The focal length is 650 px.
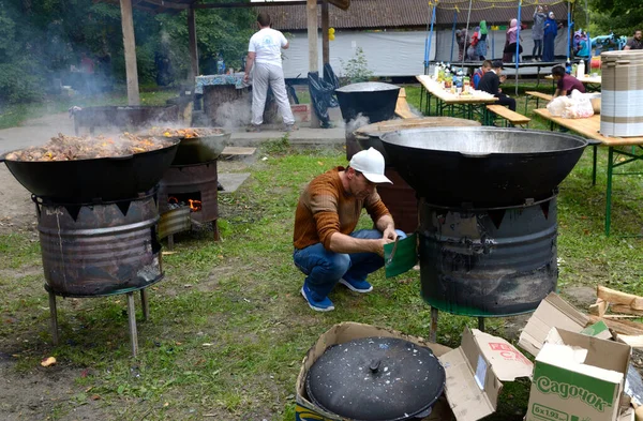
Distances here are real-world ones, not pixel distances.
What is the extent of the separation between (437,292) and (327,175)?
3.85 ft

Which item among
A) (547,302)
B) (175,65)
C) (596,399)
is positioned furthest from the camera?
(175,65)

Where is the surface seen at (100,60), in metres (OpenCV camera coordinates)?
(-8.36, -5.67, 24.69)

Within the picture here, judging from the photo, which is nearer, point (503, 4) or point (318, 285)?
point (318, 285)

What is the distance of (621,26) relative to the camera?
19.2m

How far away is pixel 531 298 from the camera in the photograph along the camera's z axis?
3518 mm

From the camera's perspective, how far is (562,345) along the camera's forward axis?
2.89 meters

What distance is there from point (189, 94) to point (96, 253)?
390 inches

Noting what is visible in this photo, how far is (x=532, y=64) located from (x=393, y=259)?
632 inches

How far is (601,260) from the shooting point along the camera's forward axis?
18.5ft

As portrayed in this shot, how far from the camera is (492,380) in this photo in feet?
9.58

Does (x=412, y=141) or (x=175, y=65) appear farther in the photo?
(x=175, y=65)

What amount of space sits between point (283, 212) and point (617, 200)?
12.6 ft

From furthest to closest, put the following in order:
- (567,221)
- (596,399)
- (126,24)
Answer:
(126,24)
(567,221)
(596,399)

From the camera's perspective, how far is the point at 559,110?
26.3 ft

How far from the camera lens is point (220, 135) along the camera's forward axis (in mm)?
5996

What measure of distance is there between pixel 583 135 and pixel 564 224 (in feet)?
3.07

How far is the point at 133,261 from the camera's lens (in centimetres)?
400

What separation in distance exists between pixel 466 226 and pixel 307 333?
1533 millimetres

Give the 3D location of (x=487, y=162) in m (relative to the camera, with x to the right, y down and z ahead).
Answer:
(0.79, -0.23, 3.12)

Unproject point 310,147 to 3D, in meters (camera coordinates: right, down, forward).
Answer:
(-0.19, -1.05, 10.89)

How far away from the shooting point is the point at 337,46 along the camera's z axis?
30.3m

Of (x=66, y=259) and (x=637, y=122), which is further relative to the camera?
(x=637, y=122)
